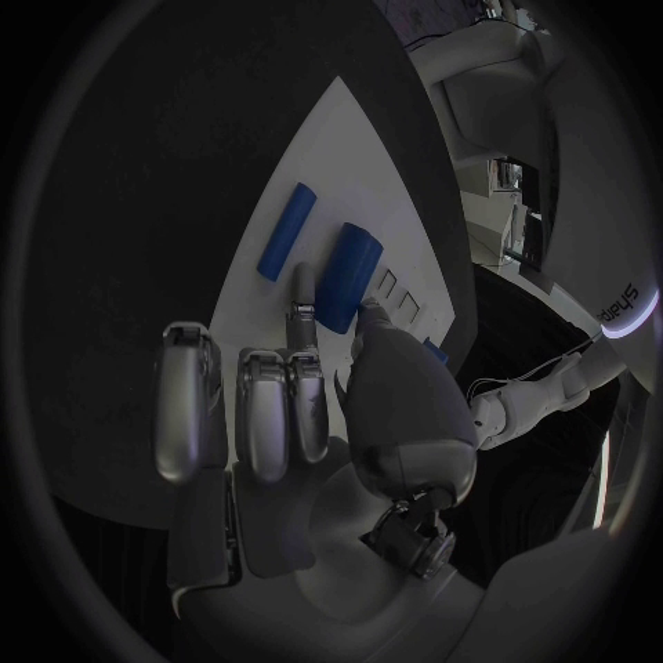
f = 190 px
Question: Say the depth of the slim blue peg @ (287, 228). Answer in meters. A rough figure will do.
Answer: 0.10 m

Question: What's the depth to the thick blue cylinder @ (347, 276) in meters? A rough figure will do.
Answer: 0.12 m

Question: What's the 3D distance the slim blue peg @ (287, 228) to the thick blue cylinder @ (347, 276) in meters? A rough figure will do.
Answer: 0.05 m

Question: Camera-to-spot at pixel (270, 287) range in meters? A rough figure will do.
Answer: 0.12 m

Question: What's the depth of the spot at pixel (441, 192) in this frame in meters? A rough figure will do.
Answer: 0.18 m

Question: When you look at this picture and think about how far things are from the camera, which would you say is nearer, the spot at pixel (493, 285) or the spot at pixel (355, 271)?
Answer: the spot at pixel (355, 271)

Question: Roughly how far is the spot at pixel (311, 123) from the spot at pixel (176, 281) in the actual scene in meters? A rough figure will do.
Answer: 0.12 m

